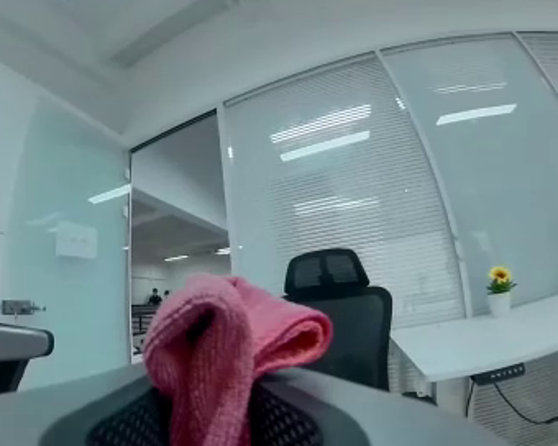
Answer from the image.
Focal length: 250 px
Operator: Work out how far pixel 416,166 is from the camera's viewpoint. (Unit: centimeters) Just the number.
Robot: 124.4
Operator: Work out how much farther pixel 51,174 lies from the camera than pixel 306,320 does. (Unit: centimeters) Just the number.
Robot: 100.2
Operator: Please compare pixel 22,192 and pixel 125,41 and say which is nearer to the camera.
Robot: pixel 22,192
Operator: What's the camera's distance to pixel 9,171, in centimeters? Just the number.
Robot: 82.2
